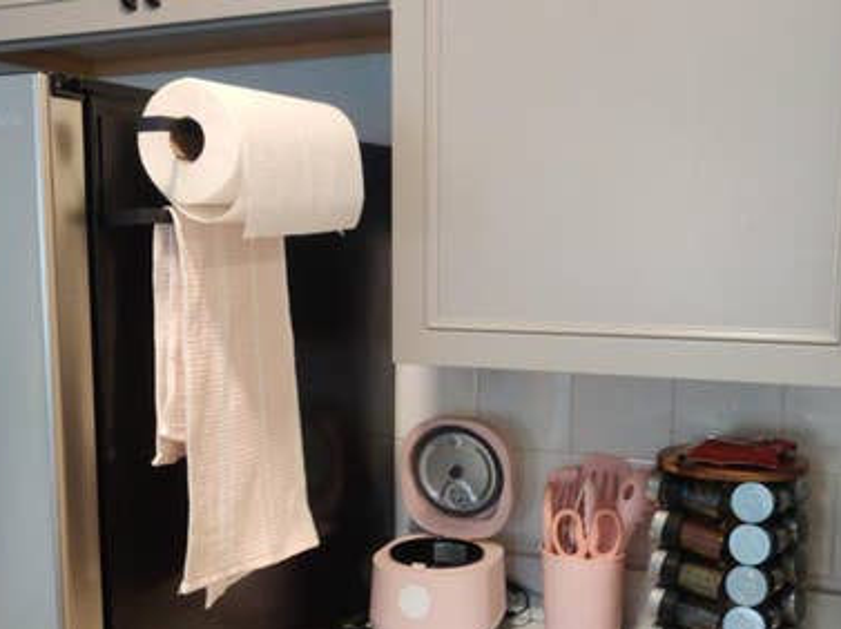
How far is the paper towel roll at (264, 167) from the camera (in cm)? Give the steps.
Edge pixels: (136, 141), (363, 186)
Physical span ≈ 22.0 cm
Span in the image = √((363 - 136)² + (186 - 141)²) = 231 px
Focal length ≈ 1070 px
Distance from the camera = focal length × physical span / span in the image = 1070 × 22.0 / 231 = 101.9 cm
